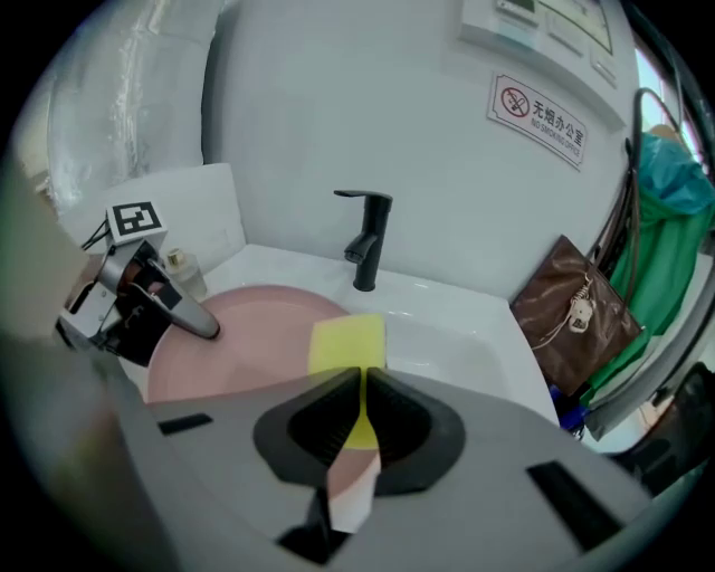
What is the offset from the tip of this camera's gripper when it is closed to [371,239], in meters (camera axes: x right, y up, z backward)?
(0.021, 0.120, -0.138)

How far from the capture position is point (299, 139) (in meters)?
0.288

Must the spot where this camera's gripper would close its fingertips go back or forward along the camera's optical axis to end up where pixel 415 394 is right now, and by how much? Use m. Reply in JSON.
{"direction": "back", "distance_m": 0.041}

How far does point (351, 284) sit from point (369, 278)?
0.155ft

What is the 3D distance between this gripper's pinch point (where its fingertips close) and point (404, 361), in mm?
264

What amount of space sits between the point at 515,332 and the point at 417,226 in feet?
1.027

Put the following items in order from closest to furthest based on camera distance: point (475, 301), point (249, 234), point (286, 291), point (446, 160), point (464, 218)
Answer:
point (286, 291) < point (446, 160) < point (464, 218) < point (475, 301) < point (249, 234)

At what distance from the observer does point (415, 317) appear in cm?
29.8

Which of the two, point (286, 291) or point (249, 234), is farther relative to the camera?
point (249, 234)

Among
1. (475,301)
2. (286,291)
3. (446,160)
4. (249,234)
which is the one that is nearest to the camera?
(286,291)

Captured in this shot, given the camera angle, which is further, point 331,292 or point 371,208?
point 331,292

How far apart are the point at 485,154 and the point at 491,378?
408 millimetres

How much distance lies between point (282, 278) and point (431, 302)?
0.317 m

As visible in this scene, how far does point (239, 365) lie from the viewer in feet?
0.503

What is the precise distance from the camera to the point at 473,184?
26.7cm

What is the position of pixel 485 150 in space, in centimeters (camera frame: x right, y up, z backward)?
(23.3, 25.4, -22.4)

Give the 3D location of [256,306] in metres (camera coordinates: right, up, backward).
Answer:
(-0.141, -0.029, -0.204)

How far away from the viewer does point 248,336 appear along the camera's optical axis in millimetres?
177

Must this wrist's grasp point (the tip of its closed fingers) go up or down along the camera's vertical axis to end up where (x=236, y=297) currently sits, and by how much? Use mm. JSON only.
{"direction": "up", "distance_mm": 36}

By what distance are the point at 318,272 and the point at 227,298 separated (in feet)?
0.670

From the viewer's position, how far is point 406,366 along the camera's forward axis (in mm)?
323

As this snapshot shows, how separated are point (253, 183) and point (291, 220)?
0.149 meters

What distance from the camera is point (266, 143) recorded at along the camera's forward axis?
300 millimetres

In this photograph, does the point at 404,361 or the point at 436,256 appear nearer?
the point at 404,361

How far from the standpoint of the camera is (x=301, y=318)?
0.215 m

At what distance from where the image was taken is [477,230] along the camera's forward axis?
0.309m

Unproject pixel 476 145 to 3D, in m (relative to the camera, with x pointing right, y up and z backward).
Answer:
(0.215, 0.261, -0.226)
